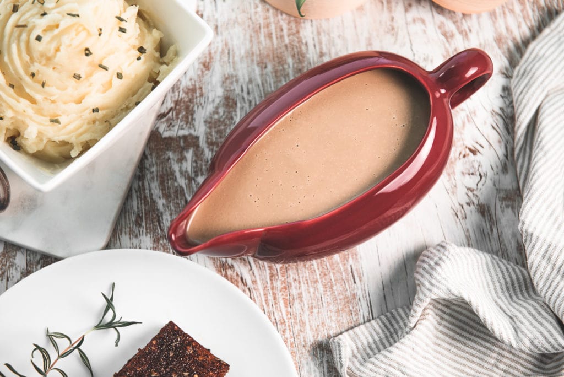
(1) Let me know the depth of the gravy boat handle near (462, 75). Measure in inches. Tell me briefly.
Solution: Estimated at 18.0in.
(2) Let me know the depth of the green leaf near (108, 305). Measure in inches. Tell me briefly.
Solution: Estimated at 19.1in.
(3) Let me know the depth of the red gravy boat. Measure in inches. Tell me briefly.
Solution: Estimated at 17.7in.
(4) Let me know the depth of the spot at (403, 116). Measure in inches. Tell me briefly.
Solution: Estimated at 18.3in.
(5) Let me know the depth of the spot at (66, 129). Measure in inches. Tell me briefly.
Solution: Estimated at 17.5in.
